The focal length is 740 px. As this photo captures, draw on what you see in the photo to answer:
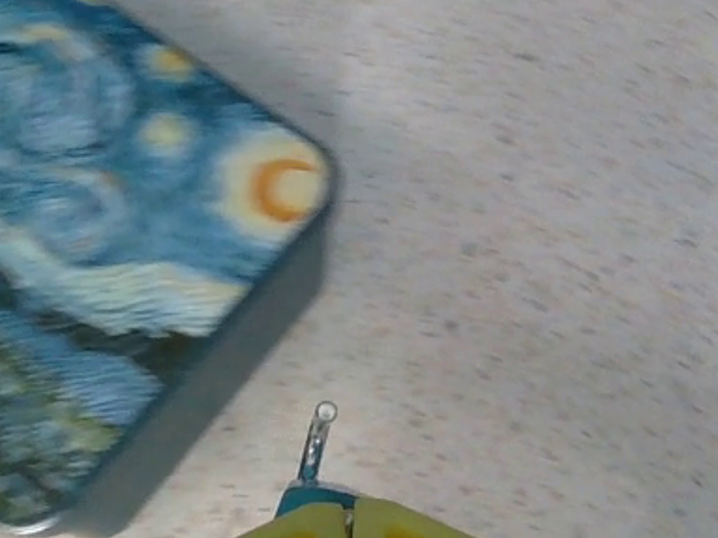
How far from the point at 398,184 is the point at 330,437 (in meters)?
0.102

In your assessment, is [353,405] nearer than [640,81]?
Yes

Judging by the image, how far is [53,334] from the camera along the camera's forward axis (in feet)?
0.599

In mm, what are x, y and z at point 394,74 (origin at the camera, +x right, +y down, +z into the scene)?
(15, -83, 312)

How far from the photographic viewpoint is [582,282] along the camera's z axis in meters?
0.281

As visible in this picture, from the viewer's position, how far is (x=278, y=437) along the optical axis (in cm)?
25.1

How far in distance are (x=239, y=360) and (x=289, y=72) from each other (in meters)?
0.135

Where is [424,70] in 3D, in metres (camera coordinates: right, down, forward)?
(0.028, -0.085, 0.313)

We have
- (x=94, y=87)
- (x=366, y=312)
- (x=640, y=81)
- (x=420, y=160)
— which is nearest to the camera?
(x=94, y=87)

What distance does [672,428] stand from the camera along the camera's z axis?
0.261 metres

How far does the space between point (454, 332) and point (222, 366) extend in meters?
0.095

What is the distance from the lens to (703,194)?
11.78 inches

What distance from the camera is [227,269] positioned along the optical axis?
0.192 m

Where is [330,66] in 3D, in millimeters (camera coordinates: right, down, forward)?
(-12, -86, 311)

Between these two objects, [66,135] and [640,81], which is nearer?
[66,135]

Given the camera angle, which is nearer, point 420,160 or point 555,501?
point 555,501

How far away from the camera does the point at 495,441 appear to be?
0.838 feet

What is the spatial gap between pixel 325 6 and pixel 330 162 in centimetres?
14.5

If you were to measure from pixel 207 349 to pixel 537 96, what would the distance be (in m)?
0.195

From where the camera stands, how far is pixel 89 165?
0.201 meters

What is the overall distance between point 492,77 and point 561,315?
0.108 m

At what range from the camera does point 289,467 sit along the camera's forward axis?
24.8 centimetres

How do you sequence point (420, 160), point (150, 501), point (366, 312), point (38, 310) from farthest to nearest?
point (420, 160)
point (366, 312)
point (150, 501)
point (38, 310)
